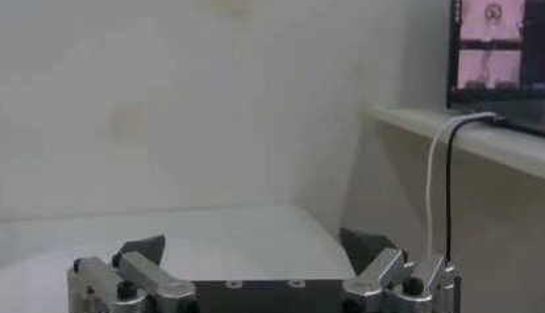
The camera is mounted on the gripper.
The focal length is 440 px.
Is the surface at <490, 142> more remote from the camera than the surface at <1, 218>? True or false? false
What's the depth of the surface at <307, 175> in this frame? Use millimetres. approximately 746 mm
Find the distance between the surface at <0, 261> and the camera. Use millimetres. approximately 494 mm
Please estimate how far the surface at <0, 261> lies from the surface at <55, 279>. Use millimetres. approximately 109 mm
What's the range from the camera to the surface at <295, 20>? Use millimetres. approximately 673 mm
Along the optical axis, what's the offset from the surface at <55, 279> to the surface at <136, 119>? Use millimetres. approximately 187 mm
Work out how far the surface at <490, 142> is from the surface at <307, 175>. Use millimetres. approximately 313 mm
